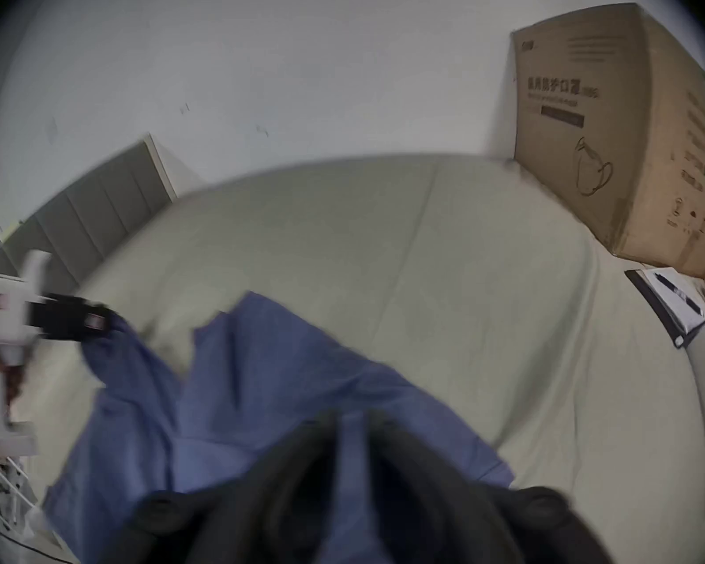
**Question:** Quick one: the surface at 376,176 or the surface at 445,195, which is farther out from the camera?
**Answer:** The more distant is the surface at 376,176.

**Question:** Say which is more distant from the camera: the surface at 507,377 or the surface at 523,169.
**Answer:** The more distant is the surface at 523,169.

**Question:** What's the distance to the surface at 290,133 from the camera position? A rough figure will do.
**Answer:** Close to 84 cm.

